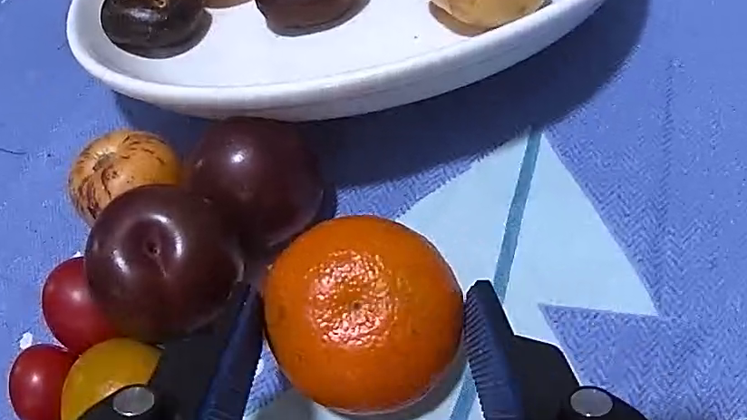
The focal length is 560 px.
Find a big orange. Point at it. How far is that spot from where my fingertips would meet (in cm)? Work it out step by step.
Where the fingertips would meet: pixel (370, 309), depth ≈ 12.9 cm
Big orange: pixel (363, 304), depth ≈ 11.0 cm
Forward = object depth - fingertip depth = 11.0 - 12.9 = -1.9 cm
Right of the fingertips ≈ -0.1 cm
Down from the fingertips ≈ -0.6 cm
Total distance = √(forward² + right² + down²) = √((-1.9)² + (-0.1)² + (-0.6)²) = 2.0 cm
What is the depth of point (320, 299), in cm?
11.1
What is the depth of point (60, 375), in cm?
12.6
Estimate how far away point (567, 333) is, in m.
0.132
